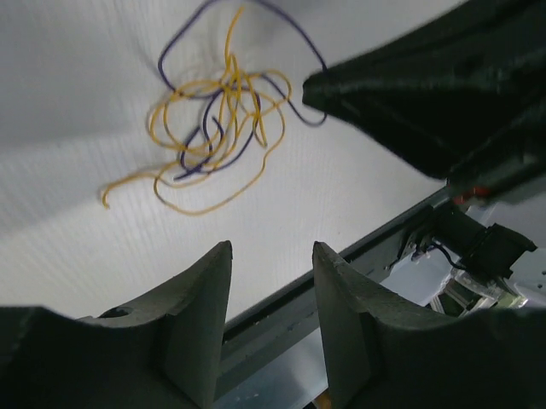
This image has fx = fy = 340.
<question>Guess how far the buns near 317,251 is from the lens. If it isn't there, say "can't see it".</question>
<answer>can't see it</answer>
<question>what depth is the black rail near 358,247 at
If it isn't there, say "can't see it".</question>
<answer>Looks like 43.5 centimetres.</answer>
